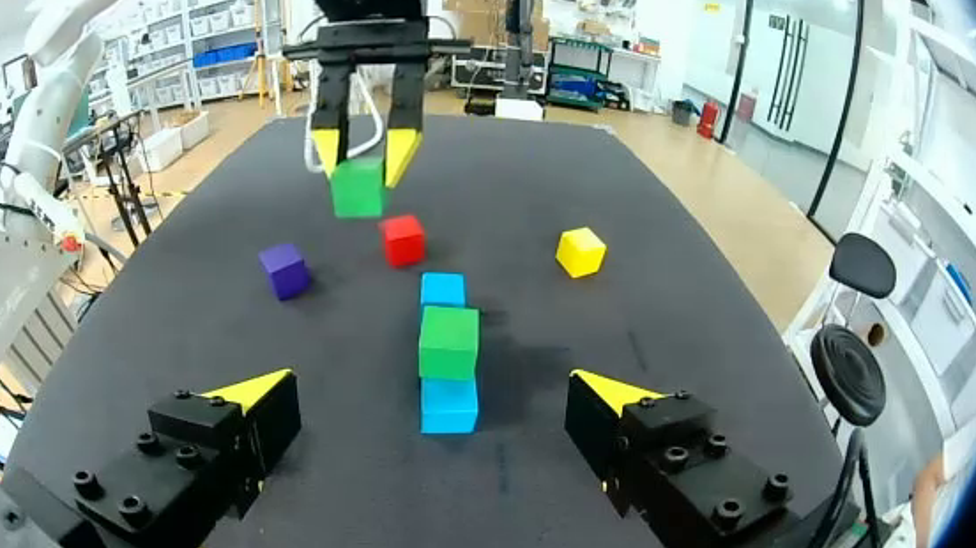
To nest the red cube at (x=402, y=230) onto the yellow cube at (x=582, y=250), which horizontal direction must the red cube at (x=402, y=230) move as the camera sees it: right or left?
right

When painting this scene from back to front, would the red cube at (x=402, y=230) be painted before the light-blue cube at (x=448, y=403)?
yes

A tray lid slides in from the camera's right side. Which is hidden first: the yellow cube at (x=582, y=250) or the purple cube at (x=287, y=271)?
the yellow cube

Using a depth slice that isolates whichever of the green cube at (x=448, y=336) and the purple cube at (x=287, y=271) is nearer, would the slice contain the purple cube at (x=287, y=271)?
no

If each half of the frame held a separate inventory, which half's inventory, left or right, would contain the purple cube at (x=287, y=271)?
left

